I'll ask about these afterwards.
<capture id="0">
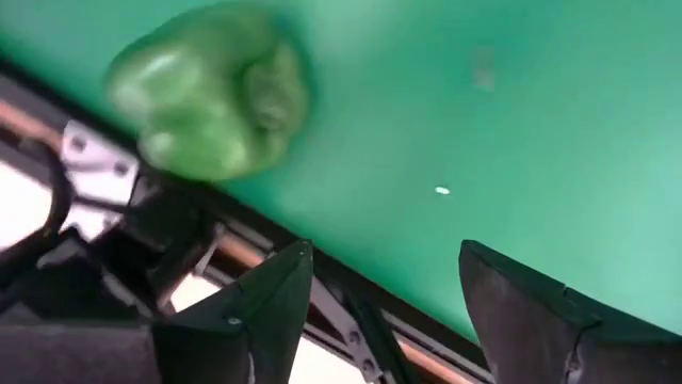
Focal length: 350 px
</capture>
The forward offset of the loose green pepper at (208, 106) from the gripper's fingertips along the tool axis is 6.3 centimeters.
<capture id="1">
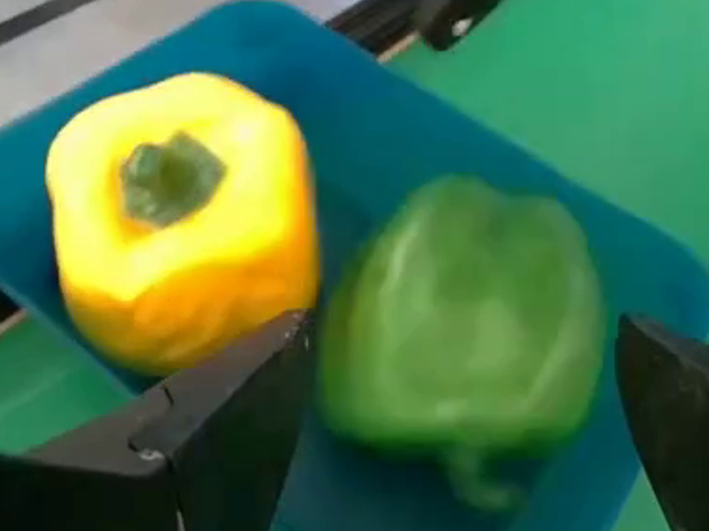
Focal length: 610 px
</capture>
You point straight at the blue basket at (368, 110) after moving 2.6 centimeters left and 2.1 centimeters up.
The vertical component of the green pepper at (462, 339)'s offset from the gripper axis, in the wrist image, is 2.2 centimeters down.
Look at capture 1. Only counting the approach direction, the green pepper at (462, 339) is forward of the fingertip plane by 3.7 centimeters.
